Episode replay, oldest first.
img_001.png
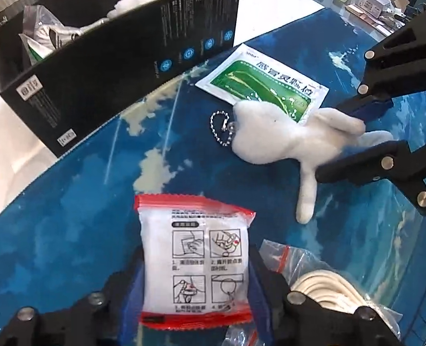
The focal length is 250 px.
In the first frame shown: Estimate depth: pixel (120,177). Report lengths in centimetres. Close to 14.0 cm.
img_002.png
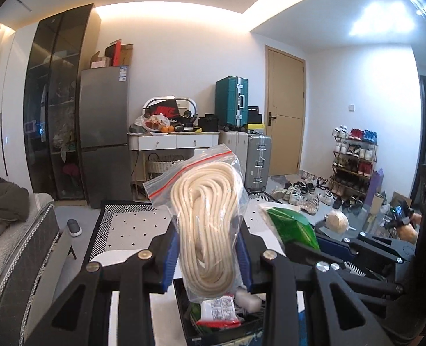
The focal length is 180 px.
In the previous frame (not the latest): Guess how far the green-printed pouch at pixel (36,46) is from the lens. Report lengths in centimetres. About 13.0 cm from the camera.
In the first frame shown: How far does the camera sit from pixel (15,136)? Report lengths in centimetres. About 15.0 cm from the camera.
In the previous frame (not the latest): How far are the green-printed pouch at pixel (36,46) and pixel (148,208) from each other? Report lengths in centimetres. That's roughly 15.0 cm.
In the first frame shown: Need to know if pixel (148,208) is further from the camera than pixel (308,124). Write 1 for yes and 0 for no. 0
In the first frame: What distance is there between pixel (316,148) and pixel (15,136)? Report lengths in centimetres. The distance is about 21.8 cm.
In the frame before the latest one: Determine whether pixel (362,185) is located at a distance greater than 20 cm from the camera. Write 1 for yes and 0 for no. 0
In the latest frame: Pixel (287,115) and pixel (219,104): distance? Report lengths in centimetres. It's about 124.8 cm.
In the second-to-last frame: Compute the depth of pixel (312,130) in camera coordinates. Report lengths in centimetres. Its depth is about 13.4 cm.
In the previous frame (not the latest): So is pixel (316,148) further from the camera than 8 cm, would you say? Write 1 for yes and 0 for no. 1
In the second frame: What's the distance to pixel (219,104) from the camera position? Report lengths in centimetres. 202.3 cm.
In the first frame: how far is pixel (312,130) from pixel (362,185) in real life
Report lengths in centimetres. Looks like 4.3 cm.
